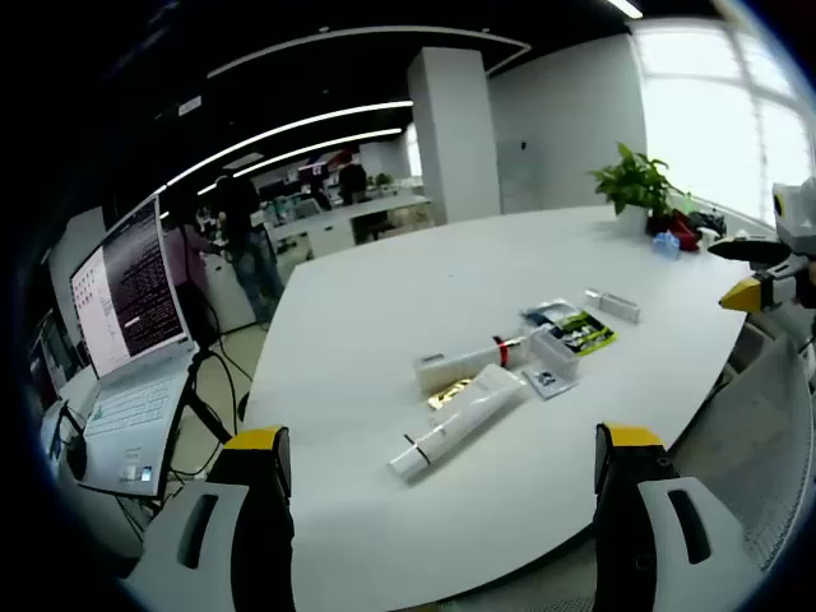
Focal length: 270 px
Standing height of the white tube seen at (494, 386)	1.1 inches.
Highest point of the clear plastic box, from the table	1.1 inches.
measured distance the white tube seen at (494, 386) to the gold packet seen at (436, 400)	3.1 inches.
